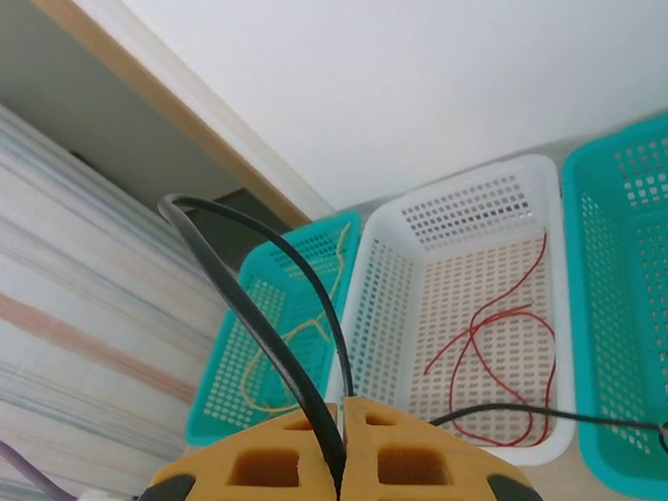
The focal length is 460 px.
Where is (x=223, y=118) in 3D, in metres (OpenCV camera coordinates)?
(-0.175, -0.209, 0.730)

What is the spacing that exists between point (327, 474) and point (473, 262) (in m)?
0.597

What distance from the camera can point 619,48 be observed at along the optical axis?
482 millimetres

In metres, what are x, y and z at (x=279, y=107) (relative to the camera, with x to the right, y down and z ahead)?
(-0.081, -0.212, 0.685)

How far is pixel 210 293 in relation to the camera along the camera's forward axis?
3.249 ft

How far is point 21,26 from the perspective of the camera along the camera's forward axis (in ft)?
7.431

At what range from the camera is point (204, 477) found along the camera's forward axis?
0.063 metres

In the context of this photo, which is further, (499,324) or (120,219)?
(120,219)

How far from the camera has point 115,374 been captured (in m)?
0.813

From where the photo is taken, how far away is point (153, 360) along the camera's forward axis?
868mm

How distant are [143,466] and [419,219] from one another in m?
0.651

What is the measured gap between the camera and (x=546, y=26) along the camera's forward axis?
1.583 feet

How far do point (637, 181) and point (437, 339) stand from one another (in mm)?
292

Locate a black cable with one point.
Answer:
(250, 322)

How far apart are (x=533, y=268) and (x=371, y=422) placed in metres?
0.537

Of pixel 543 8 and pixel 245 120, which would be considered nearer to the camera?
pixel 543 8

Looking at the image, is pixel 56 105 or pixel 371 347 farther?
pixel 56 105

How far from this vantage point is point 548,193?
493 mm
